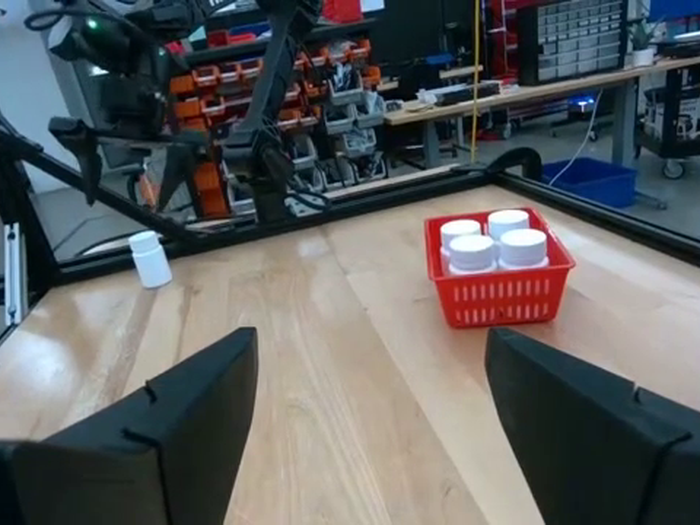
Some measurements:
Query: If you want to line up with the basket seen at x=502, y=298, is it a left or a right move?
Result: The answer is right.
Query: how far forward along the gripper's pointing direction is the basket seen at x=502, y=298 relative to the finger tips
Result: Something like 26.2cm.
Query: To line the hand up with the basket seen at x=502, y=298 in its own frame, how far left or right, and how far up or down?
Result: Move 13.8cm to the right and 10.8cm down.
